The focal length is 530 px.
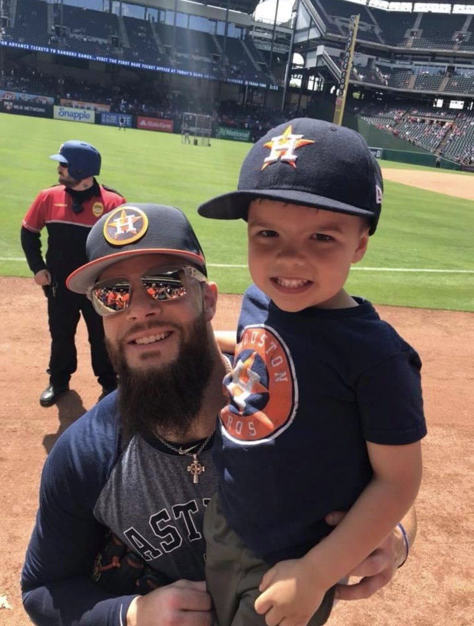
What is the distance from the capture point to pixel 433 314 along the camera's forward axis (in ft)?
28.5

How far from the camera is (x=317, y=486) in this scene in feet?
5.75

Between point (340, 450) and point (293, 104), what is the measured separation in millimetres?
77305

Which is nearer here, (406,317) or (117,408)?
(117,408)

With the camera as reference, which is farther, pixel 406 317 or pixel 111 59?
pixel 111 59

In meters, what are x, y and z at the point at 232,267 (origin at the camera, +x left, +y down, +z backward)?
(0.10, -0.89, -10.28)

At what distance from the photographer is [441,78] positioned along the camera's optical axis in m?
63.3

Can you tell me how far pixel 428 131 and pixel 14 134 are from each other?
4427 cm

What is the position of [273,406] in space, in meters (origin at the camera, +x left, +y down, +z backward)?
(-0.12, 0.32, -1.81)

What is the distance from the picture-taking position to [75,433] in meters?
2.10

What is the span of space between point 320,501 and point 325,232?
2.97 feet

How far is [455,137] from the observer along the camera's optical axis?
175 feet

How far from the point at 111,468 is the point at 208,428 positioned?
16.2 inches

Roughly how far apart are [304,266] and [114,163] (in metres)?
22.5

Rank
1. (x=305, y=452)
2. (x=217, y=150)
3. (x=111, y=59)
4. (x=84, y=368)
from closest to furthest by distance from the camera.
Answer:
(x=305, y=452) → (x=84, y=368) → (x=217, y=150) → (x=111, y=59)

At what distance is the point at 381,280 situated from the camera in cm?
1027

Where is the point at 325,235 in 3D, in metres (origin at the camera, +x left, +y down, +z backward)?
(-0.31, -0.27, -1.83)

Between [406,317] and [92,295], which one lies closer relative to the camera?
[92,295]

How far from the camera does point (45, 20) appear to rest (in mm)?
63594

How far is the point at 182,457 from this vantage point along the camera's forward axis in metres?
2.03

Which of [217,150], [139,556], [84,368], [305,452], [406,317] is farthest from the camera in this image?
[217,150]

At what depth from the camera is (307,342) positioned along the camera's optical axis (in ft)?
5.86

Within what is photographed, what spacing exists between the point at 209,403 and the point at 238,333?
34 centimetres
